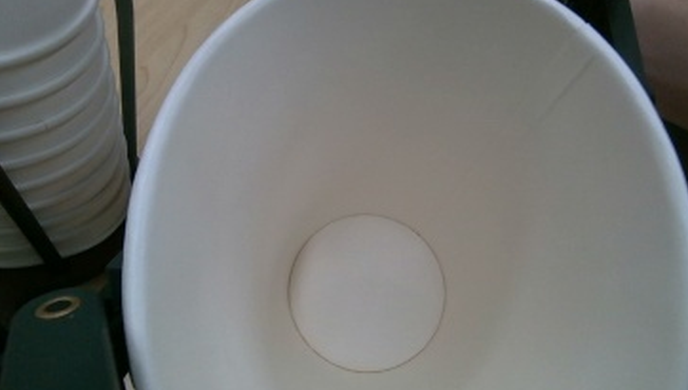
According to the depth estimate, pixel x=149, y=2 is 35.7 cm from the camera.
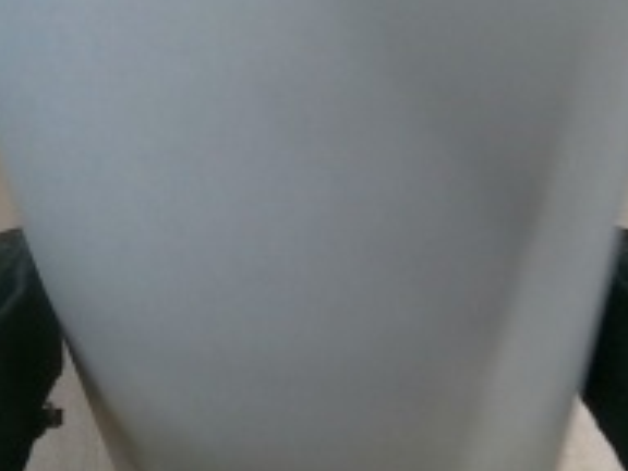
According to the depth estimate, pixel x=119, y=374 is 7.3 cm from the camera.
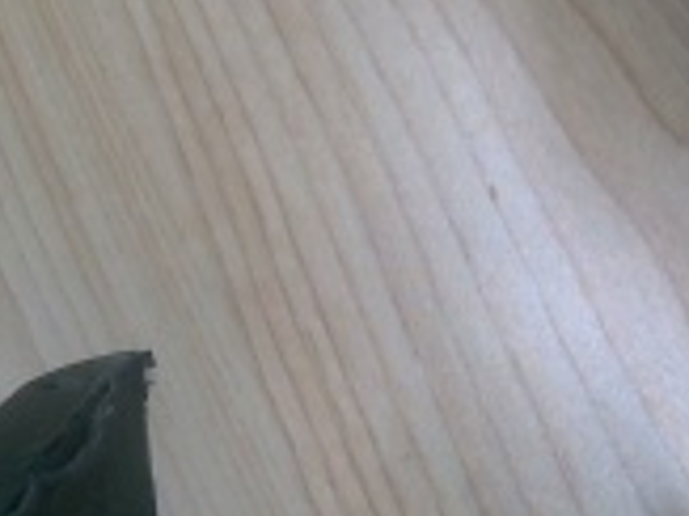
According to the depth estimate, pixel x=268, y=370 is 15.2 cm from the camera.
